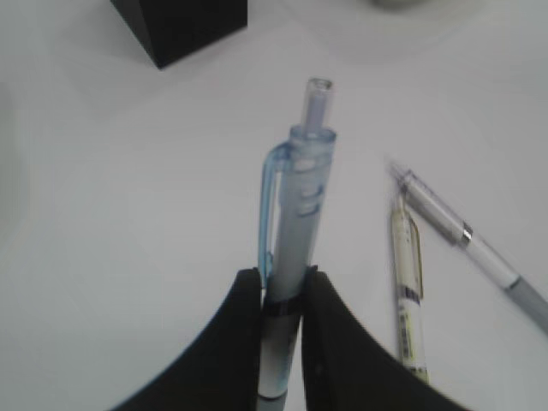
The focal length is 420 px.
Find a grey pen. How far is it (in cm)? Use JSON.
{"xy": [421, 197], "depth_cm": 25.4}
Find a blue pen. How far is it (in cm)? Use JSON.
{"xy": [301, 158], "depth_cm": 9.5}
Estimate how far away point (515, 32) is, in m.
0.319
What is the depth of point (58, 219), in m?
0.240
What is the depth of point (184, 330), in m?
0.222
